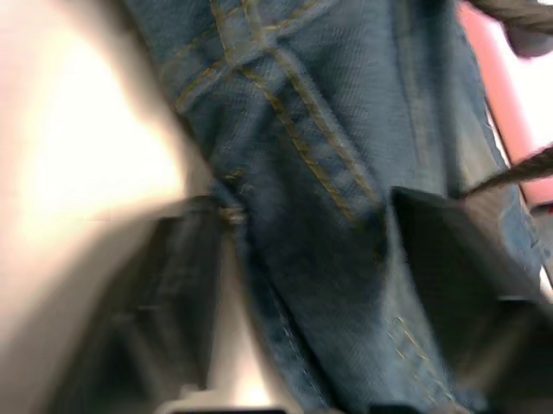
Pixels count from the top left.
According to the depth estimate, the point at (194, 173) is 100 mm from the camera.
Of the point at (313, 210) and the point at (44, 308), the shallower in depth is the point at (44, 308).
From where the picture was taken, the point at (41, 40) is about 77 mm away.
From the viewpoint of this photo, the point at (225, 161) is 94 mm away.
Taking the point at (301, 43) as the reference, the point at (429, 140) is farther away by 71 mm.
